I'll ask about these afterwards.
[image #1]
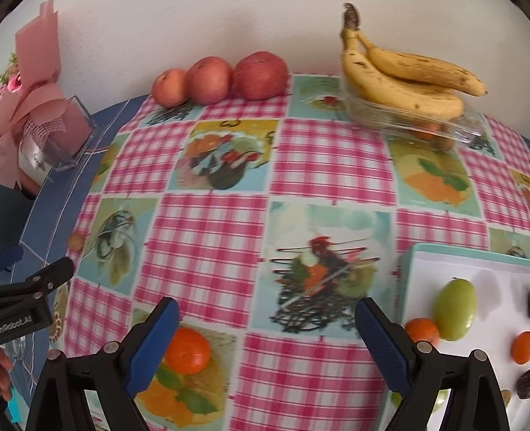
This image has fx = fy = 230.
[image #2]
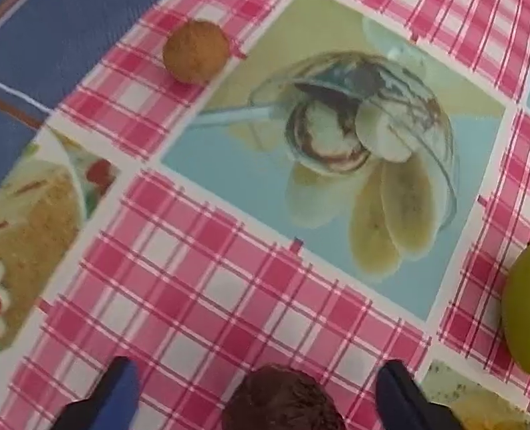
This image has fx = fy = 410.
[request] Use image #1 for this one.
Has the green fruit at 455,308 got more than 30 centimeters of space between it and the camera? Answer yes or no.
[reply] No.
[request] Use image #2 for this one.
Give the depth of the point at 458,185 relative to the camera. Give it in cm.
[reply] 16 centimeters.
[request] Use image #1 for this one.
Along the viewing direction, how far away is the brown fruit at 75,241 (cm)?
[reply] 22 centimeters.
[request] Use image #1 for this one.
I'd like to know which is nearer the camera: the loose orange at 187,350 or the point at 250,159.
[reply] The loose orange at 187,350.
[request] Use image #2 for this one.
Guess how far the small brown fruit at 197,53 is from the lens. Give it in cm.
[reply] 14 centimeters.
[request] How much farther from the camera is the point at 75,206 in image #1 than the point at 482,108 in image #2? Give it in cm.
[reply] 11 centimeters.
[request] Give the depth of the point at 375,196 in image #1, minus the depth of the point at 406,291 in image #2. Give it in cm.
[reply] 6 centimeters.
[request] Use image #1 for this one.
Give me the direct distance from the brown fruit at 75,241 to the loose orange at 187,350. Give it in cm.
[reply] 22 centimeters.
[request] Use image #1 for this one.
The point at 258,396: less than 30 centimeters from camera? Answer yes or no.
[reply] Yes.
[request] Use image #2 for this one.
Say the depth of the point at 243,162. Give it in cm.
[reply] 15 centimeters.
